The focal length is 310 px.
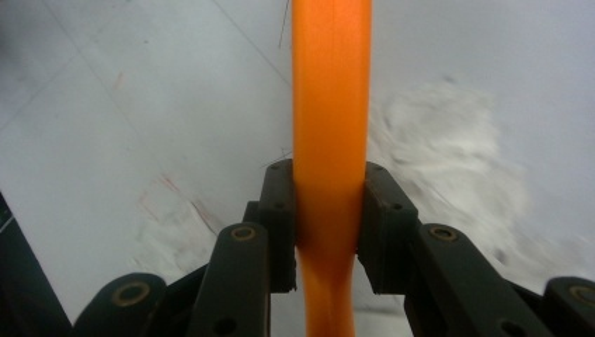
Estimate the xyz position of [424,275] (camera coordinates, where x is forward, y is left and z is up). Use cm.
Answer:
(6.5, -2.7, -2.3)

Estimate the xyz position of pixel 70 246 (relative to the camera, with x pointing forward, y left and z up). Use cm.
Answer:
(19.5, 14.5, -5.0)

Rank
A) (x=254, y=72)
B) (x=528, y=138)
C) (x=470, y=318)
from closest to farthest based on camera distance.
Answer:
(x=470, y=318) < (x=528, y=138) < (x=254, y=72)

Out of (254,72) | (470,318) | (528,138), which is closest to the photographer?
(470,318)

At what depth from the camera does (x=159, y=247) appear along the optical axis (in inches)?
7.09

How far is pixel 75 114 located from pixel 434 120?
22.5 cm

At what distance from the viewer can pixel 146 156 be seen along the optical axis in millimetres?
188

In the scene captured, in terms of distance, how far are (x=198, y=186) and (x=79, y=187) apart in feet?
0.282

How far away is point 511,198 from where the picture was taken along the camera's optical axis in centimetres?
14.2

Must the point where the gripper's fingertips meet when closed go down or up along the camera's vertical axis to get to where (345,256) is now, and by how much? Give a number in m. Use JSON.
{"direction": "down", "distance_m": 0.020}

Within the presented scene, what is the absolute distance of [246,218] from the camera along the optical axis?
8.6 cm

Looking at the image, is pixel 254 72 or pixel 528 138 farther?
pixel 254 72

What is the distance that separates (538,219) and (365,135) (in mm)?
110

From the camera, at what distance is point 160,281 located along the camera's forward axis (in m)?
0.060

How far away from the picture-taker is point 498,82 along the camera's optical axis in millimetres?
148

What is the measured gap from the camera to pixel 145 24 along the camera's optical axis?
0.200 metres

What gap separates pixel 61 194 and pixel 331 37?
21.0 cm

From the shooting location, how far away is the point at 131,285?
0.192 ft

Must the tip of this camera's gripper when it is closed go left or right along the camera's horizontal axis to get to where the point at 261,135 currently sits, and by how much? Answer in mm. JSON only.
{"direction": "left", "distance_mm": 29}

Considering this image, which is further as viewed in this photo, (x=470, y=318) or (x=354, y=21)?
(x=354, y=21)

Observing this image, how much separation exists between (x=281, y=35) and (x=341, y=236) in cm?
13.2

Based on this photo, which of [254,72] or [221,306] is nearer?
[221,306]

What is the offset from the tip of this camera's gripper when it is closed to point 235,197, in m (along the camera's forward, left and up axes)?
(0.061, 0.044, -0.010)

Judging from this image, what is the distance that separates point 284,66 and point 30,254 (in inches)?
9.17

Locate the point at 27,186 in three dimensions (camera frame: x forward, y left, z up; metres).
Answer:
(0.206, 0.184, -0.012)

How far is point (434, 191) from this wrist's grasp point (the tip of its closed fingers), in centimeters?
7.0

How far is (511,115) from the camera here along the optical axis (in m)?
0.146
